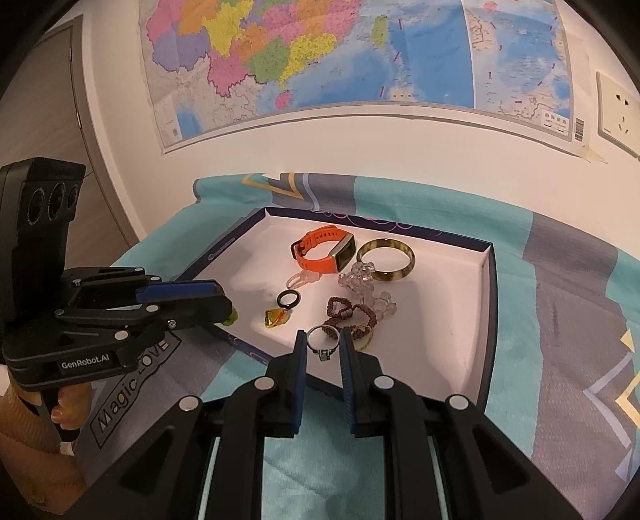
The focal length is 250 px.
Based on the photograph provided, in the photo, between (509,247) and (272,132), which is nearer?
(509,247)

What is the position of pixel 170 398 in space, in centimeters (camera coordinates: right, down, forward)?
(-13.4, 10.8, 16.7)

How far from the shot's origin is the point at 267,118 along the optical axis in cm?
35.0

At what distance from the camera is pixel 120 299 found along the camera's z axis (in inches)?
5.01

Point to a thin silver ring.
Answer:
[322,344]

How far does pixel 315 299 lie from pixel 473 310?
149 millimetres

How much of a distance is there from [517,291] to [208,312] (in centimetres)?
27.1

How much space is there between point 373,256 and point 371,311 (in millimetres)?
87

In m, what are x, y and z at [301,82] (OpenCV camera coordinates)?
(-0.029, -0.288, 0.279)

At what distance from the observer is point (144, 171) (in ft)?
2.34

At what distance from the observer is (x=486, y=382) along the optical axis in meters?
0.12

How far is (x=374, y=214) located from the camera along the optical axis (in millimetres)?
344

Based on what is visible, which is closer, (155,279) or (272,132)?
(155,279)

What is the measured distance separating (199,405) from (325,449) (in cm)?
10.5

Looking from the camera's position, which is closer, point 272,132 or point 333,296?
point 333,296

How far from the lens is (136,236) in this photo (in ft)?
3.75

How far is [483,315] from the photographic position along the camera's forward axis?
0.585ft

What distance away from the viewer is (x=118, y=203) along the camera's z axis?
97.8cm
